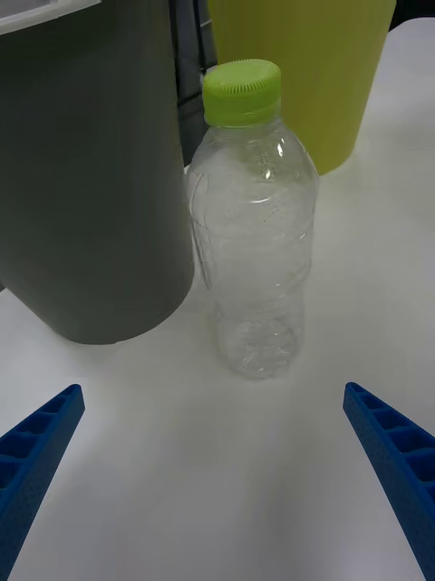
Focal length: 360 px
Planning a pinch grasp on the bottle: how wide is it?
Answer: 0.059 metres
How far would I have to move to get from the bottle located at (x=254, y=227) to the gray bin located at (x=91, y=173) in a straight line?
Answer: 0.095 metres
